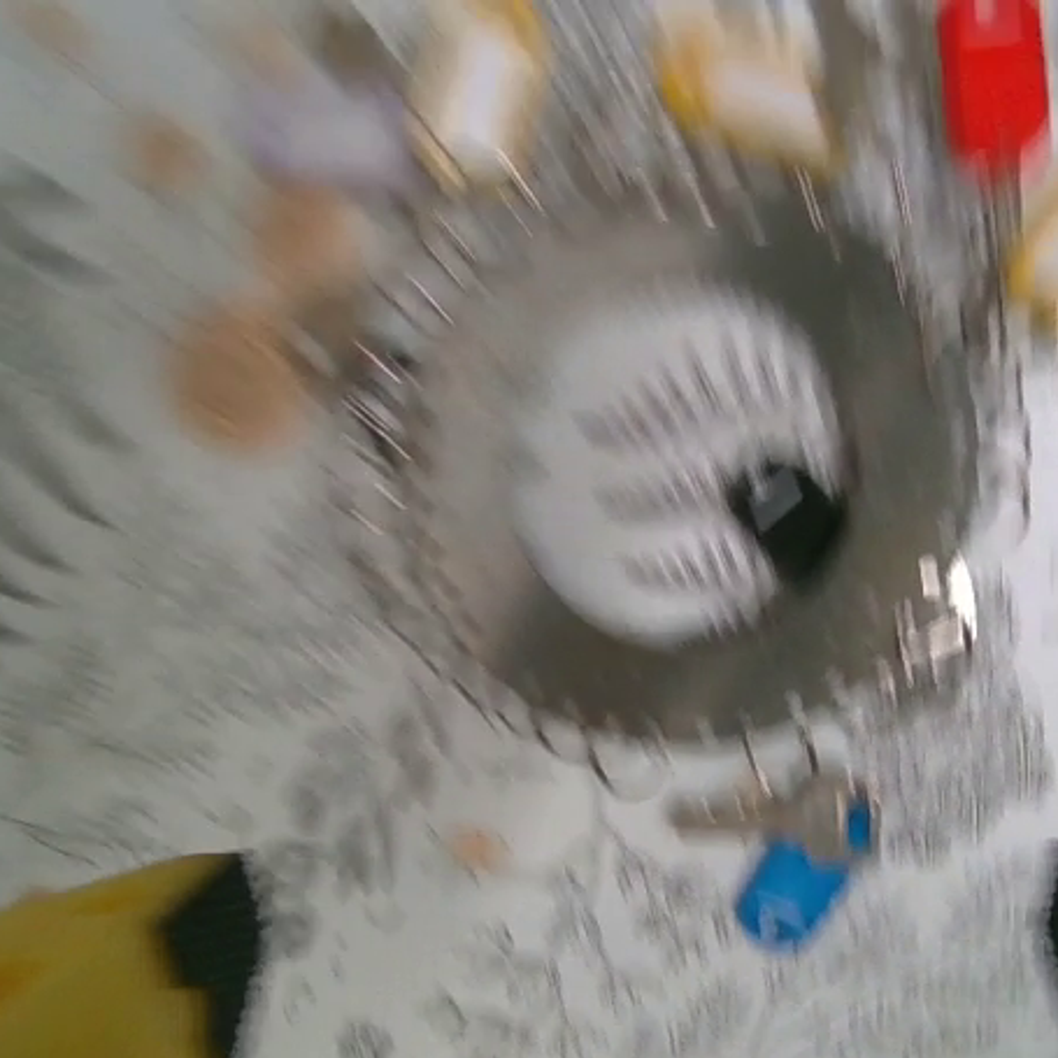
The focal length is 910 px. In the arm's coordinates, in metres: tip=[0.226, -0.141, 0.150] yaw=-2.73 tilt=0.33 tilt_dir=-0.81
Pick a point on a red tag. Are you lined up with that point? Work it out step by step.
Red tag: at (994, 75)
Where the gripper would land: (709, 616)
Offset right in the image ~ 0.063 m
Offset up in the image ~ 0.123 m
Image right, in the arm's axes = (cos(yaw), sin(yaw)) = (cos(-2.73), sin(-2.73)) = (-0.916, -0.400)
Image up, in the arm's axes = (-sin(yaw), cos(yaw)) = (0.400, -0.916)
Move = offset right * image right + offset up * image up = 0.063 * (-0.916, -0.400) + 0.123 * (0.400, -0.916) = (-0.009, -0.138) m
Goal = tip + move = (0.226, -0.141) + (-0.009, -0.138) = (0.217, -0.279) m
Distance to move = sqrt((-0.009)**2 + (-0.138)**2) = 0.138 m
Lined up (within 0.02 m)? 0.138 >= 0.02, so no
